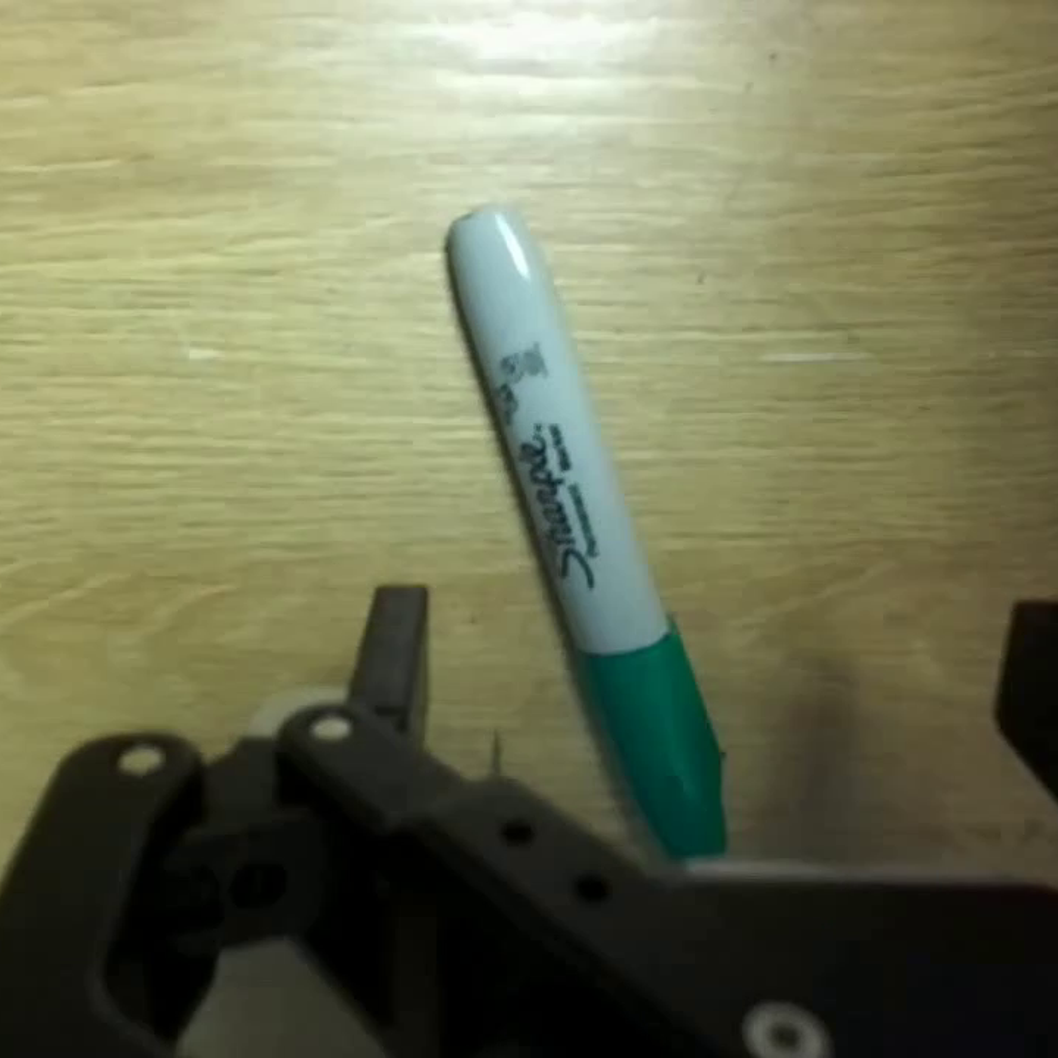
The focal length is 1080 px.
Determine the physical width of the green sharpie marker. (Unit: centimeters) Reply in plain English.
Looks like 2.0 cm.

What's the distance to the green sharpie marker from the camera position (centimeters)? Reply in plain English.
Depth: 21.3 cm.

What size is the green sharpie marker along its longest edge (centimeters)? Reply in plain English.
Estimated 13.8 cm.

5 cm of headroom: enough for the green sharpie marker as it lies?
Yes

